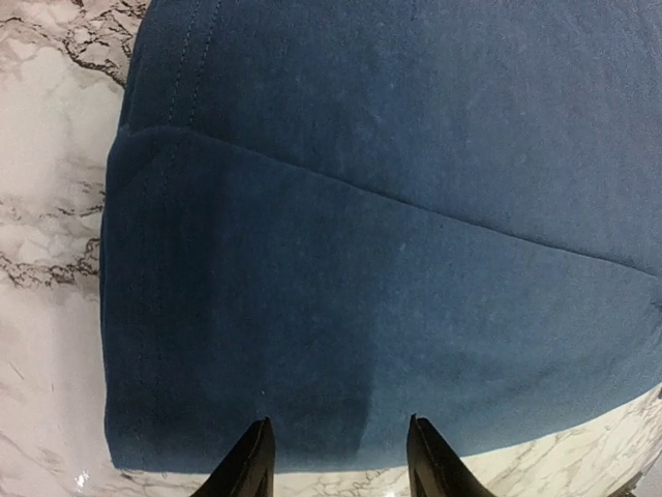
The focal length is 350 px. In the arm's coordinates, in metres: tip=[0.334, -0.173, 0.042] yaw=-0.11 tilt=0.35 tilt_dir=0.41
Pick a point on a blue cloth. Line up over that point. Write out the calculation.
Blue cloth: at (383, 212)
Where the gripper would land: (314, 379)
Gap right in the picture ~ 0.026 m
Gap up in the picture ~ 0.059 m
Picture right, in the arm's axes = (cos(yaw), sin(yaw)) = (cos(-0.11), sin(-0.11)) = (0.994, -0.110)
Picture up, in the arm's axes = (-sin(yaw), cos(yaw)) = (0.110, 0.994)
Move = gap right * picture right + gap up * picture up = 0.026 * (0.994, -0.110) + 0.059 * (0.110, 0.994) = (0.032, 0.056) m
New position = tip + move = (0.334, -0.173) + (0.032, 0.056) = (0.366, -0.117) m
Distance to move = sqrt(0.032**2 + 0.056**2) = 0.064 m
Lined up already (within 0.02 m)? 0.064 >= 0.02, so no
